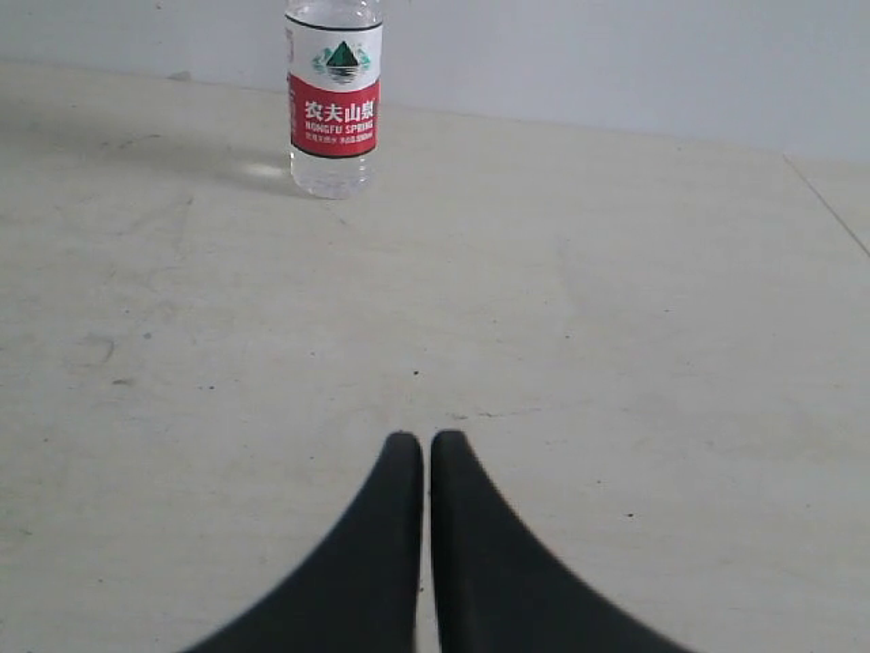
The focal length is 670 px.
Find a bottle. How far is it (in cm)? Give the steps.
Position in the image: (333, 34)
Edges: (290, 99), (378, 99)
Apparent size = 378 - 290 = 88 px
Actual size ≈ 6.0 cm
Depth = focal length × actual size / apparent size = 670 × 6.0 / 88 = 45.7 cm
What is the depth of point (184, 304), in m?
0.393
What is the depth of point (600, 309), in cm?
43.0
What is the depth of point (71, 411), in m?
0.324
